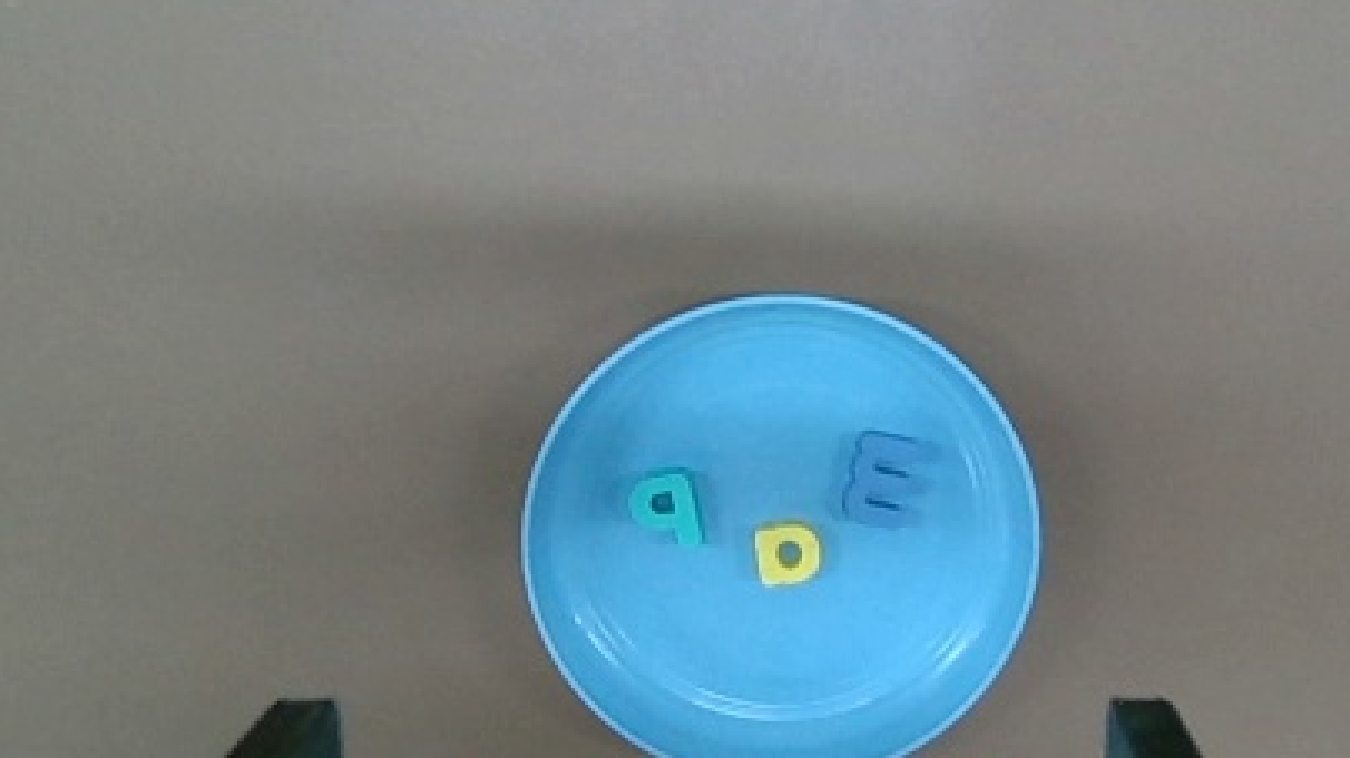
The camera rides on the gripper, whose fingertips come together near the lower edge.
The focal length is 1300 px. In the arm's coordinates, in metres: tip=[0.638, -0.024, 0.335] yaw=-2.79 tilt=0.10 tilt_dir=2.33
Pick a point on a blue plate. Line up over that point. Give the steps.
Blue plate: pixel (780, 509)
Spot straight below the gripper: (747, 242)
Offset right in the picture ≈ 0.009 m
Offset up in the picture ≈ -0.106 m
Picture right, in the arm's axes = (cos(yaw), sin(yaw)) = (cos(-2.79), sin(-2.79)) = (-0.939, -0.344)
Picture up, in the arm's axes = (-sin(yaw), cos(yaw)) = (0.344, -0.939)
Move = offset right × picture right + offset up × picture up = 0.009 × (-0.939, -0.344) + (-0.106) × (0.344, -0.939) = (-0.045, 0.096) m
New position = tip + move = (0.638, -0.024) + (-0.045, 0.096) = (0.593, 0.072) m
Length of the move = √((-0.045)² + 0.096²) = 0.106 m
Lined up before the move (within 0.02 m)? 0.106 ≥ 0.02, so no
